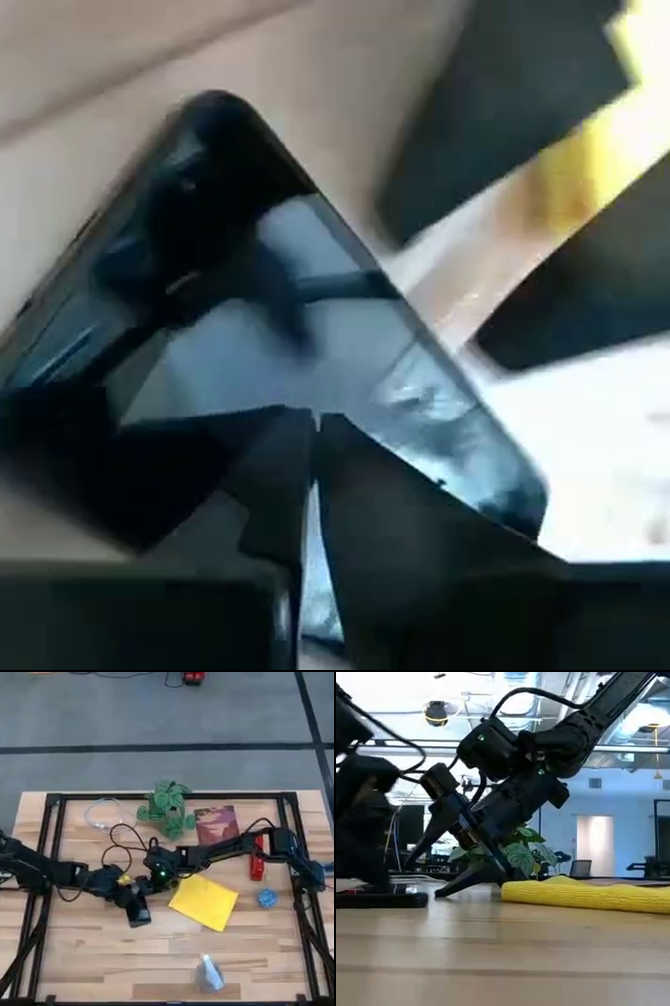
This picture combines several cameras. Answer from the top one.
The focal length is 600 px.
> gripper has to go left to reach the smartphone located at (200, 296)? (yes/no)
yes
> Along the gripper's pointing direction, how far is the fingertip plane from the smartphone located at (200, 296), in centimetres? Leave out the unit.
2.0
